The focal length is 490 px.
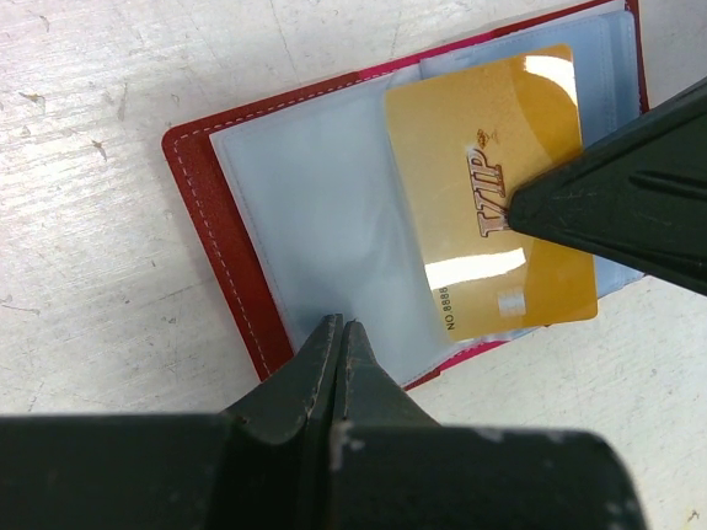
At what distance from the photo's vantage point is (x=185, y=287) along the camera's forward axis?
0.138 meters

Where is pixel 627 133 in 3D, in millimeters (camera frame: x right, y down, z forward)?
(70, -34, 122)

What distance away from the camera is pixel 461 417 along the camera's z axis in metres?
0.181

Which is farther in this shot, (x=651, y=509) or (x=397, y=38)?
(x=651, y=509)

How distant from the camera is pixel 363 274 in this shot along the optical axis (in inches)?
5.99

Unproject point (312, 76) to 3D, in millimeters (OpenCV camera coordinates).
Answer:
(-11, -53, 137)

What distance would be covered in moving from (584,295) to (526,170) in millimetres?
45

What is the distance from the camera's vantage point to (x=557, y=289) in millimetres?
153

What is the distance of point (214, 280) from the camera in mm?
141

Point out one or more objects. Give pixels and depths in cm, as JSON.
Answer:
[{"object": "gold credit card", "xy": [498, 209], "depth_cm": 14.9}]

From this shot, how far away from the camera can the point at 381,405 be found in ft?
0.268

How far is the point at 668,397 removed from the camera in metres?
0.218

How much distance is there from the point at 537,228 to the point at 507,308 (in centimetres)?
3.0

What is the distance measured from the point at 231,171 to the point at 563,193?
9.3 cm

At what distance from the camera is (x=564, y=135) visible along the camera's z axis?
138 millimetres

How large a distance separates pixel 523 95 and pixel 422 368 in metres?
0.093

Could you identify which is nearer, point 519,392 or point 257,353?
point 257,353

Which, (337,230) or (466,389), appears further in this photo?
(466,389)
